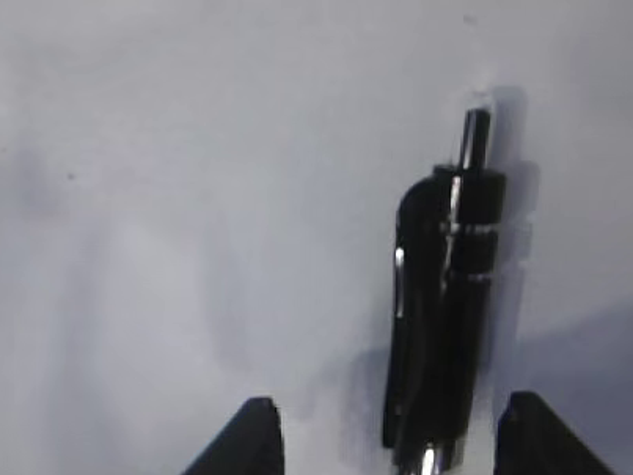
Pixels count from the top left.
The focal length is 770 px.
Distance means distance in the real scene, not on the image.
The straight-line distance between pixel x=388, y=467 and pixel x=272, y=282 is 3.9 cm.
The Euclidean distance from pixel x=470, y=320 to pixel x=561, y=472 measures 3.4 cm.
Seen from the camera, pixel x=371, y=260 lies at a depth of 12.9 cm.
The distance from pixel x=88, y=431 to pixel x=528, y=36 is 10.6 cm.
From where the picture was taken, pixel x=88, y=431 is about 14.9 cm away.
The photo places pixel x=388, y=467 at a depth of 13.4 cm.
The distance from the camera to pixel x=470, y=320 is 11.8 cm.
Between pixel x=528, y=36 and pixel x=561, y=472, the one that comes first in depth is pixel x=561, y=472.
